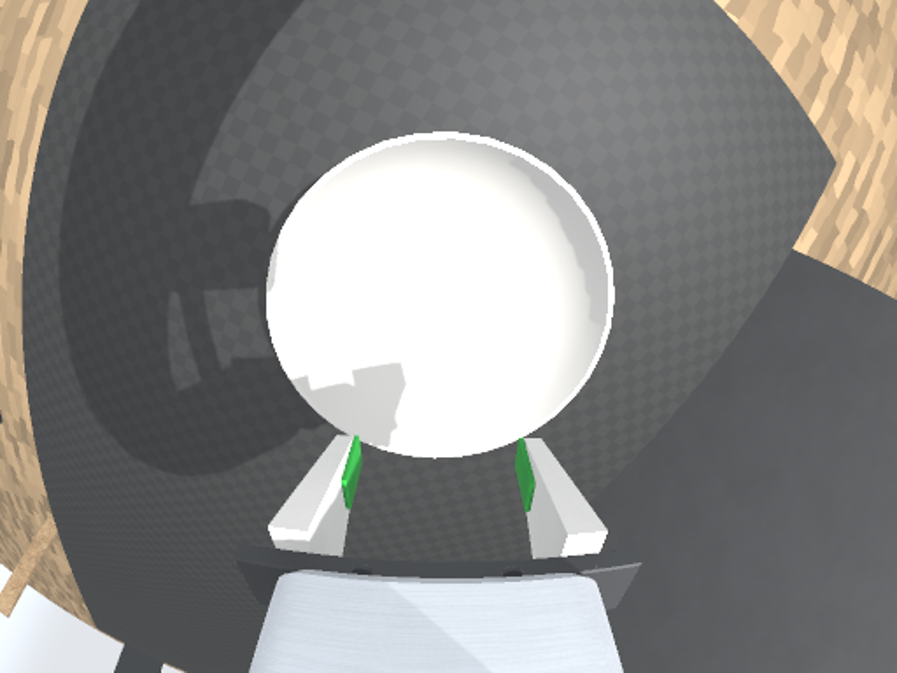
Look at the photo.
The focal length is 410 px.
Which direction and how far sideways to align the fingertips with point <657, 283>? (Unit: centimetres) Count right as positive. +15.5
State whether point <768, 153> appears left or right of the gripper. right
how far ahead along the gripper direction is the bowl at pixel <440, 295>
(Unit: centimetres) 13.2
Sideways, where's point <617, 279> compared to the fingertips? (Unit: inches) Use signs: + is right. +4.8
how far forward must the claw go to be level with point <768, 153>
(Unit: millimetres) 140
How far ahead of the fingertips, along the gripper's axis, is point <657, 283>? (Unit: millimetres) 142
